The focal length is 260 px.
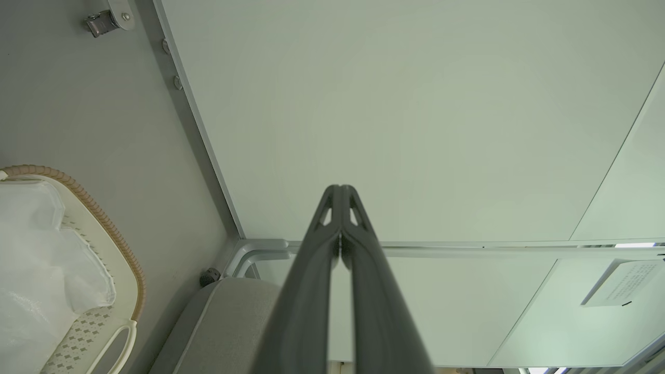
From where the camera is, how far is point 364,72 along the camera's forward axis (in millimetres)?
585

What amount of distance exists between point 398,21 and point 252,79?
0.36 meters

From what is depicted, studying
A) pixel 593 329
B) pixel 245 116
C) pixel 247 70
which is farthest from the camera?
pixel 593 329

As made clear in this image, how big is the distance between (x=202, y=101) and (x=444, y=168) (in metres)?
0.68

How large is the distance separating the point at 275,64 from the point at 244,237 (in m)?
0.63

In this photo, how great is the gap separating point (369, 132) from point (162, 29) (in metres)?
0.57

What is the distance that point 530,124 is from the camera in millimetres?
609

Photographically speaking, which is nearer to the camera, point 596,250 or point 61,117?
point 61,117

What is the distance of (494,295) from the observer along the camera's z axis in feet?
3.35

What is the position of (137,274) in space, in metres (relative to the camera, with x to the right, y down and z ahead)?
(-0.321, 0.157, 0.400)

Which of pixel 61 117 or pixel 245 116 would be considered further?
pixel 245 116

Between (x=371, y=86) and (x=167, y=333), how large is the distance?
0.82 m

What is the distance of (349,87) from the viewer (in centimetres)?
60.8

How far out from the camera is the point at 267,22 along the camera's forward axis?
54.4 centimetres

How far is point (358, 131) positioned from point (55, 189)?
0.57 metres

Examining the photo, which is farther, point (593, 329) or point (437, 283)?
point (593, 329)

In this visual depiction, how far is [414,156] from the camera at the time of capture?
696 mm

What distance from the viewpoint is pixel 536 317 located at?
1.11m

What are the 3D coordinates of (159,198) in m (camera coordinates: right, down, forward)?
(-0.448, 0.053, 0.635)

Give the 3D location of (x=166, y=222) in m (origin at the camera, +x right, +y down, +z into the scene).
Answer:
(-0.445, 0.117, 0.658)

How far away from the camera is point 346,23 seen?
0.53 metres

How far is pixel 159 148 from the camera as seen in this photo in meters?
0.64

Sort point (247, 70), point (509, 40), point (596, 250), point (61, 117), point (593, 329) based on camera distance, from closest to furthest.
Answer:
point (61, 117) → point (509, 40) → point (247, 70) → point (596, 250) → point (593, 329)
